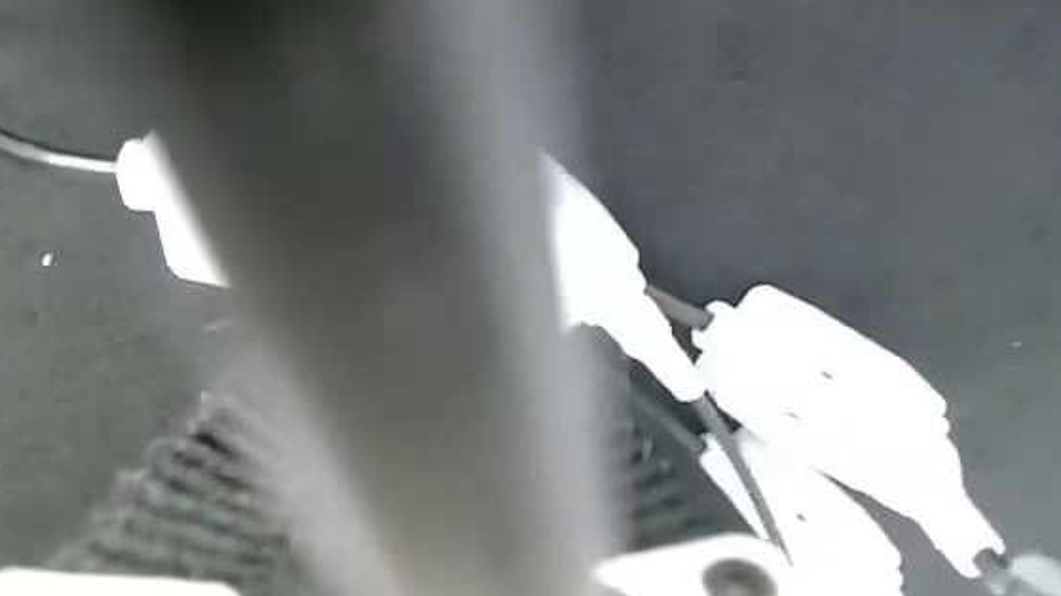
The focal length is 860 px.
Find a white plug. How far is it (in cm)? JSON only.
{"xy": [813, 386], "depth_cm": 20.6}
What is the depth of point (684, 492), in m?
0.087
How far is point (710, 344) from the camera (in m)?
0.205
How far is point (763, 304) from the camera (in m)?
0.204
